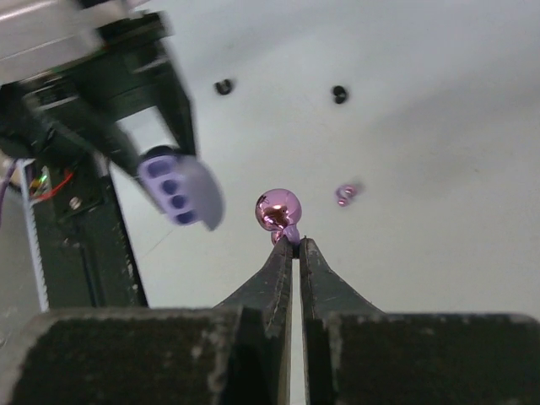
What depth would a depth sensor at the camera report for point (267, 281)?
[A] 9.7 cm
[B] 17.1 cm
[A] 9.7 cm
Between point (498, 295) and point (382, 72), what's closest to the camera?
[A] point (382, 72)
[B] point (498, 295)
[B] point (498, 295)
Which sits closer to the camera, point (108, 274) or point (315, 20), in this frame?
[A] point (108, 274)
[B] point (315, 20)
[A] point (108, 274)
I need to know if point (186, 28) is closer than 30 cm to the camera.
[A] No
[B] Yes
[A] No
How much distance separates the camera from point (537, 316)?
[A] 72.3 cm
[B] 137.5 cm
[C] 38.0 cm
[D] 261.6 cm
[C] 38.0 cm
